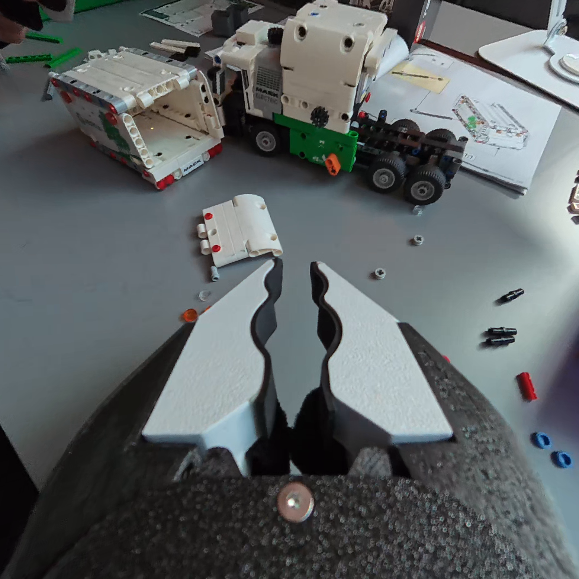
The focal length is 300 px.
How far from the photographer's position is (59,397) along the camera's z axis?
169mm

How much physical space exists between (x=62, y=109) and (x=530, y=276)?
45.2 centimetres

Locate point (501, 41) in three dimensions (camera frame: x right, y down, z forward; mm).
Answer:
(300, -347, 416)

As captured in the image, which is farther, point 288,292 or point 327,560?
point 288,292

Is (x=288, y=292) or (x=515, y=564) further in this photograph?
(x=288, y=292)

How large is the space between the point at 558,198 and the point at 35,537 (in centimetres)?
36.7

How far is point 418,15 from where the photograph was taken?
1.199 feet

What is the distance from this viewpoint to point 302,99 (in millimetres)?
224

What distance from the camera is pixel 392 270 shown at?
0.706 ft

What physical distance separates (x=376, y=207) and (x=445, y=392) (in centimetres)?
20.4

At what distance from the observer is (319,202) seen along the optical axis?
0.824 ft

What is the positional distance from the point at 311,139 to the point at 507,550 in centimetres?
25.8

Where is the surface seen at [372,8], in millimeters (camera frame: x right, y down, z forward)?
(109, -362, 390)

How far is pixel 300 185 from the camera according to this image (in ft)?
0.861

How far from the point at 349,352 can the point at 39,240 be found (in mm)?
251

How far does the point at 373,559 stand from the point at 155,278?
0.665ft

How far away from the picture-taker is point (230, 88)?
25.6 centimetres

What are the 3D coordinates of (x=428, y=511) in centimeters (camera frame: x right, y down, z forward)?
(2.3, 3.6, 4.7)

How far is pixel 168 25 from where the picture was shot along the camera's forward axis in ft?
1.405

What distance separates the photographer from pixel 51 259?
21.8 cm
